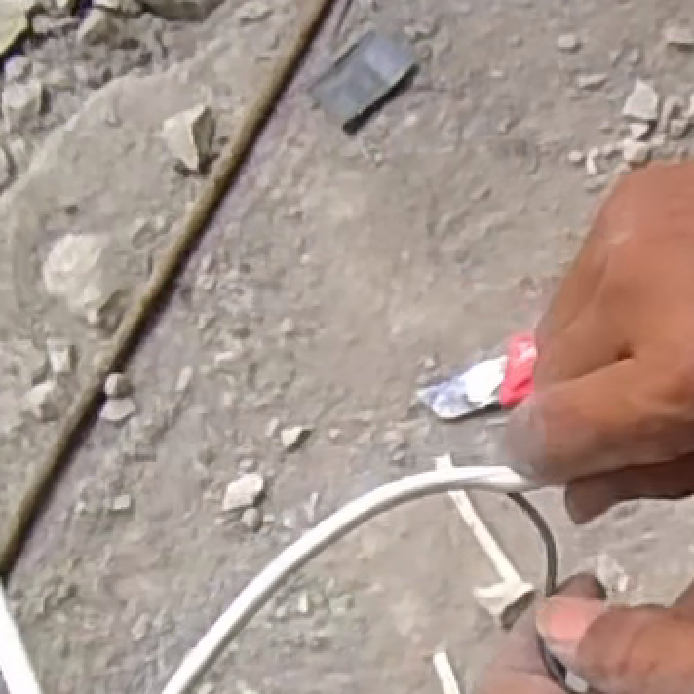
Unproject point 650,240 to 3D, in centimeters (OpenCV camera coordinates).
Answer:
(7.2, -2.5, 29.2)

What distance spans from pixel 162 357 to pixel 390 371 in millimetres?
106

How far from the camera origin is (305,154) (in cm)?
61.4

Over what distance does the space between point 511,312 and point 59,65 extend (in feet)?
0.910

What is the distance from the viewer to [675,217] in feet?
0.975

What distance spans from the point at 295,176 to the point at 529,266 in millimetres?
122

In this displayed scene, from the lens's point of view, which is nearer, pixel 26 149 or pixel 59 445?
pixel 59 445

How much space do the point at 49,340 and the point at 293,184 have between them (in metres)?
0.135

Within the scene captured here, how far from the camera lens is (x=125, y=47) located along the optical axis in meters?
0.676

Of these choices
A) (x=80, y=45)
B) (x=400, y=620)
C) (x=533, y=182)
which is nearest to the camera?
(x=400, y=620)

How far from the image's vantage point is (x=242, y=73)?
0.631m

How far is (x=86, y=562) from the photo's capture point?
1.866 feet

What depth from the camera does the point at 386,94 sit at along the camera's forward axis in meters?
0.607

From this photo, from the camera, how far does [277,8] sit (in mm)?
644

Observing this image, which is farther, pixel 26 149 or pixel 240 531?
pixel 26 149

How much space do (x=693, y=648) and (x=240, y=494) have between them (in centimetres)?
31.0

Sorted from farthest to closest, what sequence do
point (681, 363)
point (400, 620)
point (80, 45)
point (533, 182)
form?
point (80, 45) > point (533, 182) > point (400, 620) > point (681, 363)

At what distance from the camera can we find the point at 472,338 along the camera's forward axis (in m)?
0.582

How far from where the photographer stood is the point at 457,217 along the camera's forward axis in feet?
1.982

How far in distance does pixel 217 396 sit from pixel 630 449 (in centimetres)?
31.9

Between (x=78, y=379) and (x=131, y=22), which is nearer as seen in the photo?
(x=78, y=379)

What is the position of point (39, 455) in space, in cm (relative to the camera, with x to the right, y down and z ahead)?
(-13.7, 4.8, 58.1)

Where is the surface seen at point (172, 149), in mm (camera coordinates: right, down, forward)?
(-85, -97, 617)
